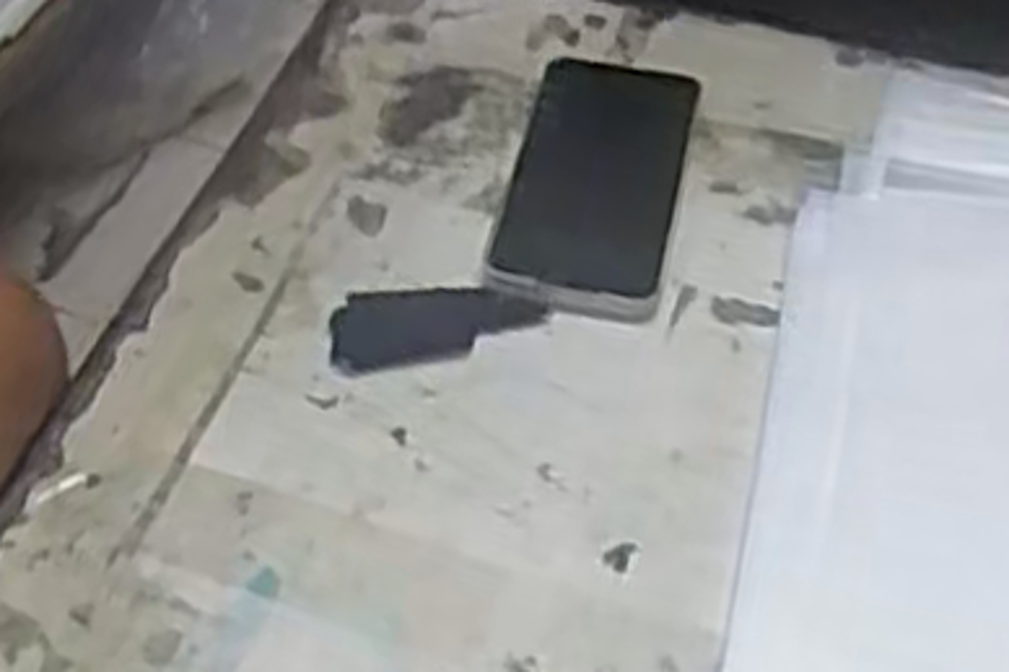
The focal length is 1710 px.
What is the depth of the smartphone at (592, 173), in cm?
78.8
